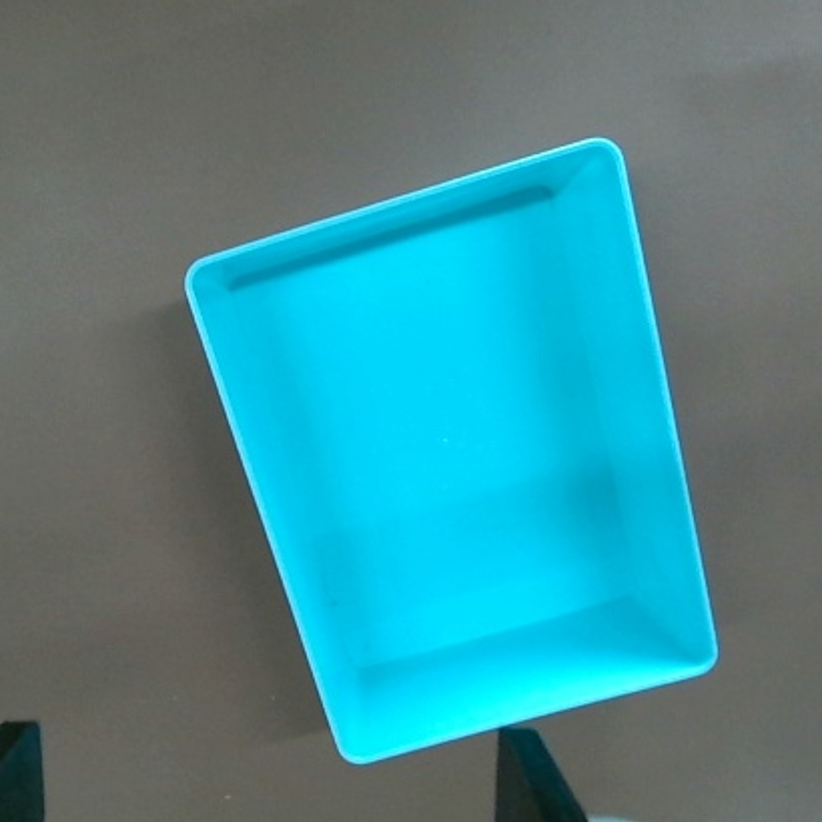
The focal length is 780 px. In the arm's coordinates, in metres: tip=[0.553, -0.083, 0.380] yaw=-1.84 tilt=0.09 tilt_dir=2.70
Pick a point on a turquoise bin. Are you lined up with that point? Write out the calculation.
Turquoise bin: pixel (466, 482)
Going straight down, the gripper lands at: (314, 436)
Offset right in the image ≈ 0.106 m
Offset up in the image ≈ -0.034 m
Image right, in the arm's axes = (cos(yaw), sin(yaw)) = (cos(-1.84), sin(-1.84)) = (-0.266, -0.964)
Image up, in the arm's axes = (-sin(yaw), cos(yaw)) = (0.964, -0.266)
Move = offset right * image right + offset up * image up = 0.106 * (-0.266, -0.964) + (-0.034) * (0.964, -0.266) = (-0.061, -0.093) m
Goal = tip + move = (0.553, -0.083) + (-0.061, -0.093) = (0.492, -0.176) m
Length of the move = sqrt((-0.061)^2 + (-0.093)^2) = 0.111 m
Lined up (within 0.02 m)? 0.111 >= 0.02, so no
